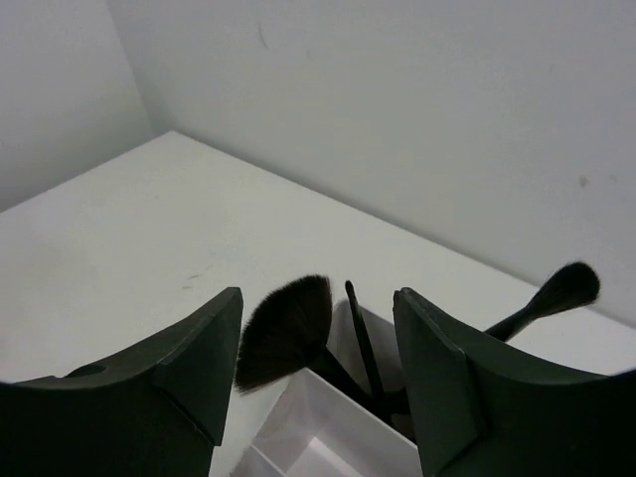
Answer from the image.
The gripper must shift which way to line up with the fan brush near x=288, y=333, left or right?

left

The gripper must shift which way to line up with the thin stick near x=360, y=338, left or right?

right

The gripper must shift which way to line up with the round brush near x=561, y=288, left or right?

right

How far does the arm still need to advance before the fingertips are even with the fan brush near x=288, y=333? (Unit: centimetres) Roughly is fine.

3 cm

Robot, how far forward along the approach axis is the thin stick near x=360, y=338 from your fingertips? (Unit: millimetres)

33 mm

